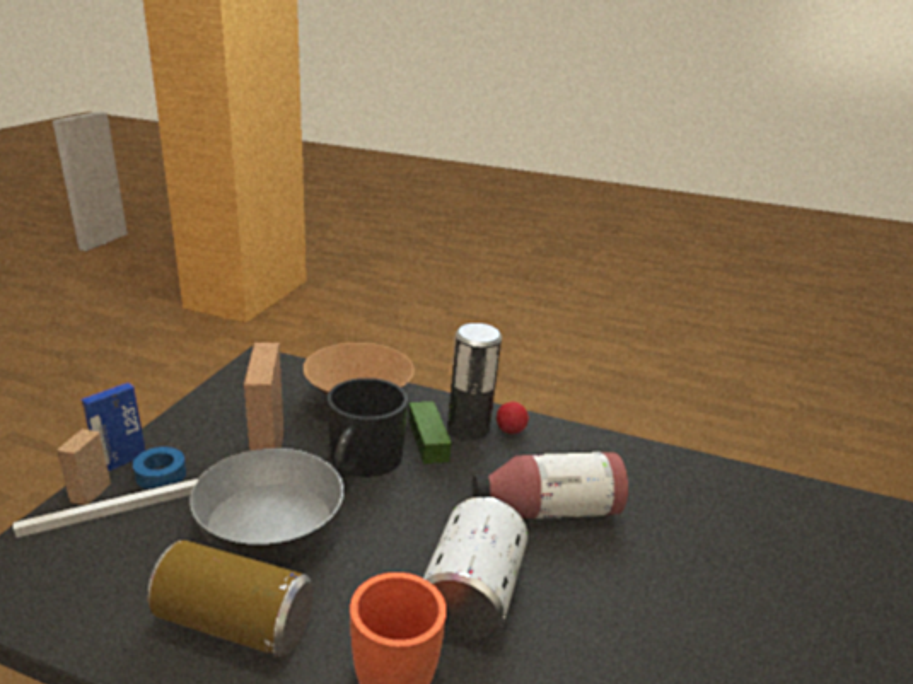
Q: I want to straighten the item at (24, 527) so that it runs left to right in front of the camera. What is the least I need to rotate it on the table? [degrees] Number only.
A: 30
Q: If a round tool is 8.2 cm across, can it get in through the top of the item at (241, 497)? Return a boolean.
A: true
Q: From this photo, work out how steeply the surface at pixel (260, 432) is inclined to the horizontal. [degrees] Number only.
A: 90
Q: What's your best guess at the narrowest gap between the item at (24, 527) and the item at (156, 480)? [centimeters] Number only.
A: 1.1
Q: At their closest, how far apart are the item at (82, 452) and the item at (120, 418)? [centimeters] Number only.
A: 1.2
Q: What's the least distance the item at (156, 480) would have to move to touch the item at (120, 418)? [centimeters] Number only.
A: 1.7
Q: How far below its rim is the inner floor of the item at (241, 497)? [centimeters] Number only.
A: 3.8
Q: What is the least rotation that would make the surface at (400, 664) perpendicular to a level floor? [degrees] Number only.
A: 1
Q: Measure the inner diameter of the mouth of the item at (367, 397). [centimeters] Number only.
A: 8.1
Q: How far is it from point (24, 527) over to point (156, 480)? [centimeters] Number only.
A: 12.9
